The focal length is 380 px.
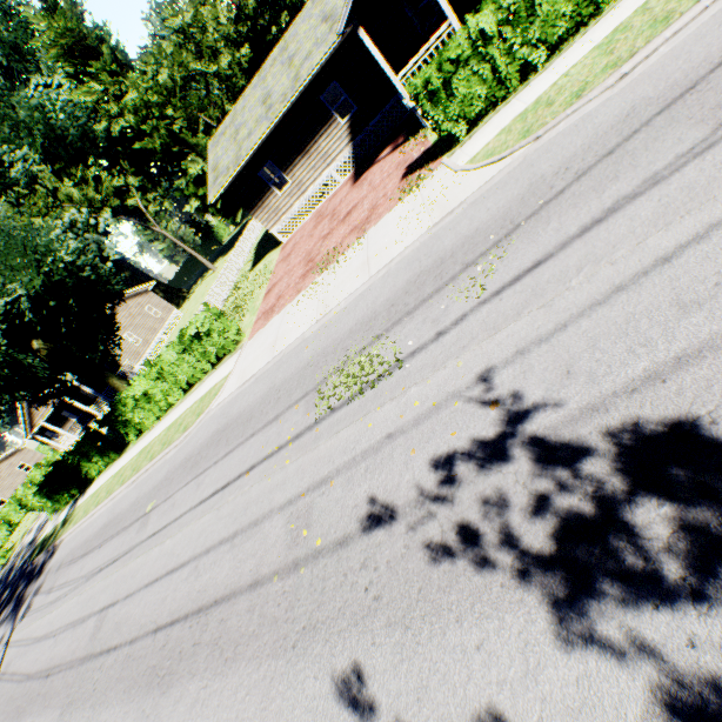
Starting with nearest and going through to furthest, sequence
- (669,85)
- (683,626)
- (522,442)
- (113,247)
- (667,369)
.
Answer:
(683,626)
(667,369)
(522,442)
(669,85)
(113,247)

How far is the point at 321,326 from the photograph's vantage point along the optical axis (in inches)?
420

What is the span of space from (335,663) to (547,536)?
2.85 metres

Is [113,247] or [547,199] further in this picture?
[113,247]

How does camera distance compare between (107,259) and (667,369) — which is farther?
(107,259)

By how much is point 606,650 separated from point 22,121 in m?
50.1

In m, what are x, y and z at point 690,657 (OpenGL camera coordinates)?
(2.19, -1.97, -2.55)

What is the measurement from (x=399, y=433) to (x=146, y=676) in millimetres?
6597

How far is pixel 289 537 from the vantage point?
20.6ft

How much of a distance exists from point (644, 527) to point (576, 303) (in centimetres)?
276

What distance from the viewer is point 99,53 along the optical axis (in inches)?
1395

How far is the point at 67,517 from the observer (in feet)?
70.2

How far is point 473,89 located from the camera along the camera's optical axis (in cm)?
1029

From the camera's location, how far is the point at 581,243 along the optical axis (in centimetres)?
540

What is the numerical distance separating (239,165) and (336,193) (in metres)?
5.13

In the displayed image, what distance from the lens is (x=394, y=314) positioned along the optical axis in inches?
318

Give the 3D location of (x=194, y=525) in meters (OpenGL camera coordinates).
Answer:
(-4.07, -3.99, -9.16)

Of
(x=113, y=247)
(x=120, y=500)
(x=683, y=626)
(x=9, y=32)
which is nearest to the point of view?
(x=683, y=626)

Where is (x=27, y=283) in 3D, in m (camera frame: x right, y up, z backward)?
(-11.42, 2.65, -12.71)

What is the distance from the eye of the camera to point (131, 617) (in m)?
8.70

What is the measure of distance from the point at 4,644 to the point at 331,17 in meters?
30.7

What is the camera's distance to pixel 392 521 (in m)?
4.95

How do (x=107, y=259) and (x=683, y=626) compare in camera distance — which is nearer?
(x=683, y=626)
